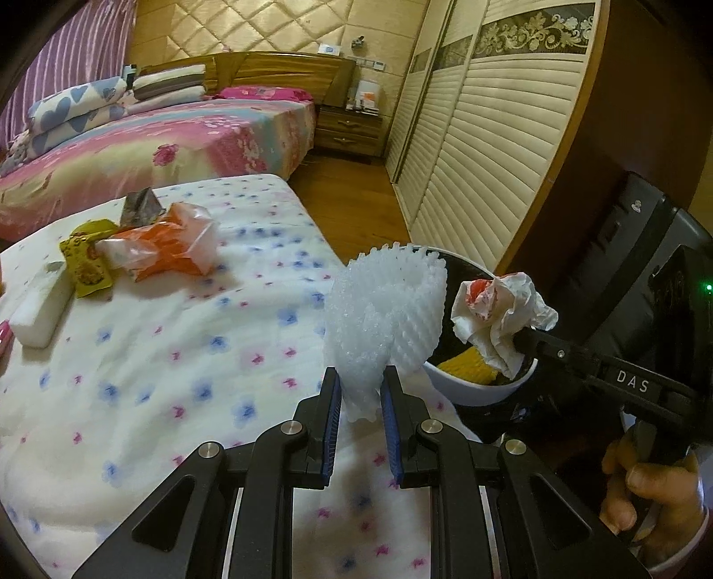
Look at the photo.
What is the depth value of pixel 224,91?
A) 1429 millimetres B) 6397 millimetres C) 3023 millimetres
A) 1429 millimetres
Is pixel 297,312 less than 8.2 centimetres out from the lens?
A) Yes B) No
B) No
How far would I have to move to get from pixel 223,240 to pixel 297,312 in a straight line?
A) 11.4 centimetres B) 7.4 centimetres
A) 11.4 centimetres
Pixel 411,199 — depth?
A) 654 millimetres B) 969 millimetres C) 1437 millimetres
C) 1437 millimetres
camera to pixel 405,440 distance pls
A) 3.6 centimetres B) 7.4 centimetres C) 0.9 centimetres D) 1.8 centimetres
B) 7.4 centimetres
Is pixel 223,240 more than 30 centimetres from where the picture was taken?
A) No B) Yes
A) No
